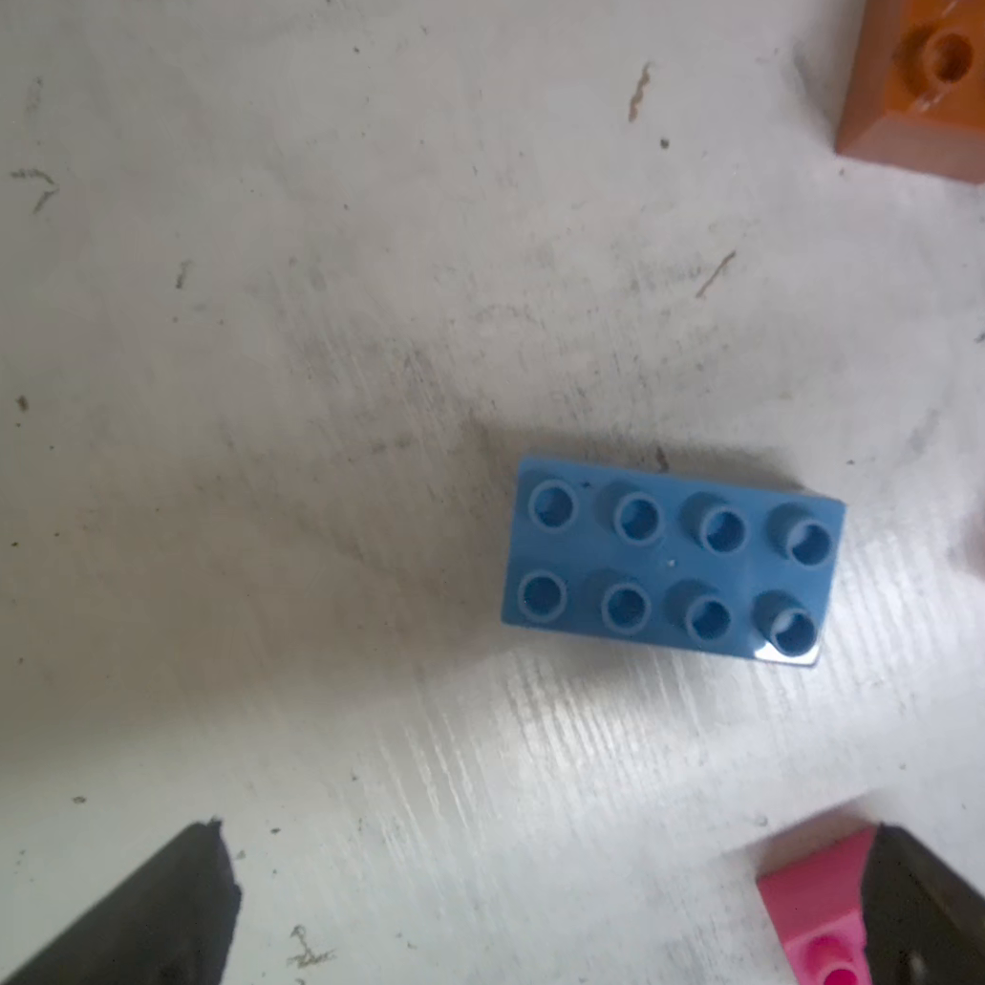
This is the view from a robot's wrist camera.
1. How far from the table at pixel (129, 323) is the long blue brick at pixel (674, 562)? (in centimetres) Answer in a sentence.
distance from the long blue brick to the table is roughly 12.5 centimetres
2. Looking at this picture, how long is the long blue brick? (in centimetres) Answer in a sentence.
Measured along its longest side, the long blue brick is about 6.3 centimetres.
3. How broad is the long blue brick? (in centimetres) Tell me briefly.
For the long blue brick, the width is 3.1 centimetres.
